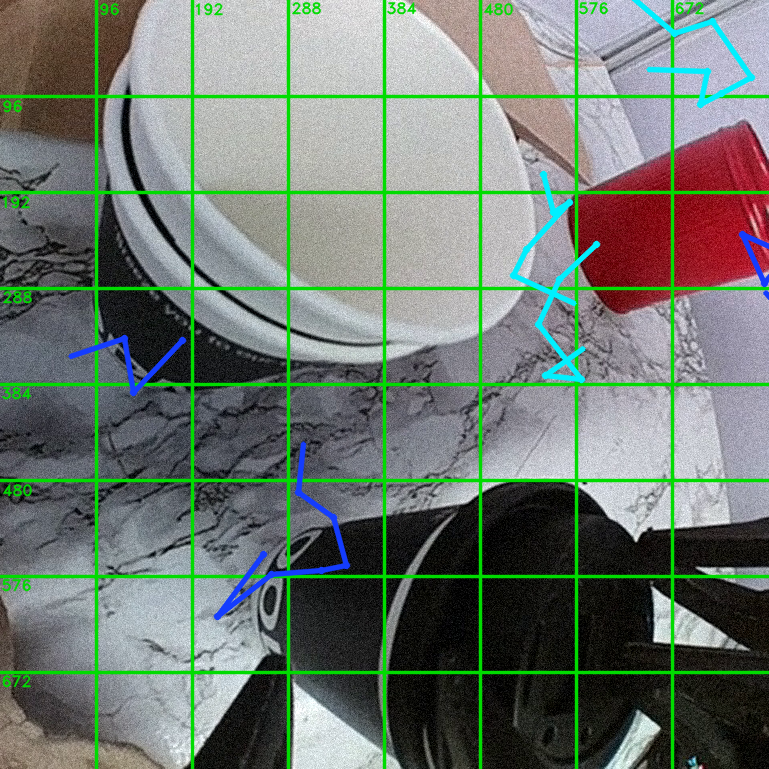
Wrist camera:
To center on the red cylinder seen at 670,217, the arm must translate right.
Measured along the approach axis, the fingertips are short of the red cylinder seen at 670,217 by 10.7 in.
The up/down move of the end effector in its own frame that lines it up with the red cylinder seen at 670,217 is 2.6 in up.
